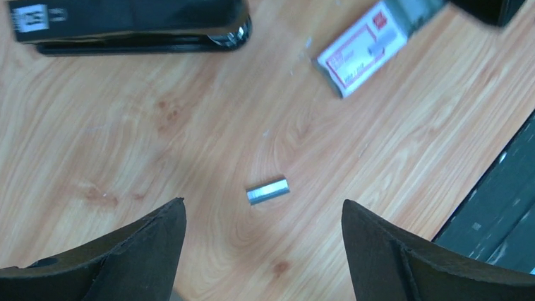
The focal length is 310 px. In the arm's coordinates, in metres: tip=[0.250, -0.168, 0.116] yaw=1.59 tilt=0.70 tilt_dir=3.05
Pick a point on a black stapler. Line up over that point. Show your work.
Black stapler: at (74, 26)
Going straight down, the gripper lands at: (250, 164)
Error right in the picture ≈ -0.107 m
Error up in the picture ≈ 0.092 m
Picture right, in the arm's axes = (cos(yaw), sin(yaw)) = (cos(1.59), sin(1.59)) = (-0.019, 1.000)
Picture up, in the arm's axes = (-sin(yaw), cos(yaw)) = (-1.000, -0.019)
Move = error right · picture right + error up · picture up = -0.107 · (-0.019, 1.000) + 0.092 · (-1.000, -0.019) = (-0.090, -0.109) m
Target = tip + move = (0.250, -0.168) + (-0.090, -0.109) = (0.160, -0.277) m
Length of the move = √((-0.090)² + (-0.109)²) = 0.141 m
Already lined up (within 0.02 m)? 0.141 ≥ 0.02, so no
